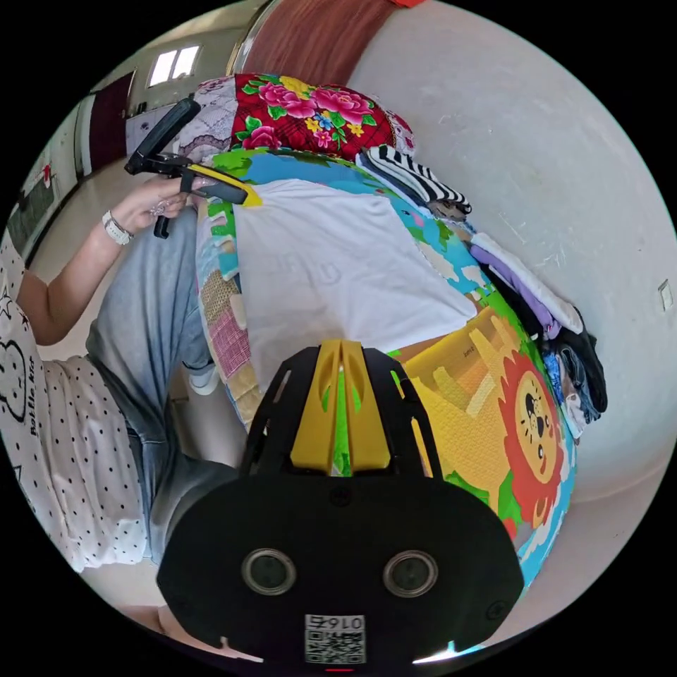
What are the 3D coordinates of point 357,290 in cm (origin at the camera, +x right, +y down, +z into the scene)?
(2.3, -7.5, 26.9)

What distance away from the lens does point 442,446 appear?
0.222 meters

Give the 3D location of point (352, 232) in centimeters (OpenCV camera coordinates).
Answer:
(2.2, -20.5, 33.1)

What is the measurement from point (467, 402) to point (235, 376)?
1.107ft

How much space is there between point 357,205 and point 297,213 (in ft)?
0.486

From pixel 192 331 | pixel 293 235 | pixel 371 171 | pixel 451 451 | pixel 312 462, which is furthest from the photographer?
pixel 371 171

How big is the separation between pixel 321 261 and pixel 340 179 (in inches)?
19.69

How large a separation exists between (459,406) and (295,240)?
0.358m

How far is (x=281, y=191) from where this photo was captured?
321mm

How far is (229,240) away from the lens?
0.269 m

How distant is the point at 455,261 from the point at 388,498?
65.3 centimetres

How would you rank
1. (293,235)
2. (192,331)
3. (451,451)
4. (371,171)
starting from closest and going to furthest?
(451,451), (293,235), (192,331), (371,171)

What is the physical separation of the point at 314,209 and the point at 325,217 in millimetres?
29

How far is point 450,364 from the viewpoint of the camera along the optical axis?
29.4 centimetres

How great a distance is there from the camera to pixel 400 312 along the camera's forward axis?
0.886 ft

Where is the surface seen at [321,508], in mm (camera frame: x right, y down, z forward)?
(-5, 43, 42)

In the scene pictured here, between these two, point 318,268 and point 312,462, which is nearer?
point 312,462

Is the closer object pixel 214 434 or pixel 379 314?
pixel 379 314

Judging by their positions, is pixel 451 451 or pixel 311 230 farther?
pixel 311 230

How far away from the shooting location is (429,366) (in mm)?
276

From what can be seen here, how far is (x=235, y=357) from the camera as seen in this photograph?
22.7 centimetres

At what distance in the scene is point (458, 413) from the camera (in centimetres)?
25.5

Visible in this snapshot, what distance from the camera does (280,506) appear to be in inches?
1.63
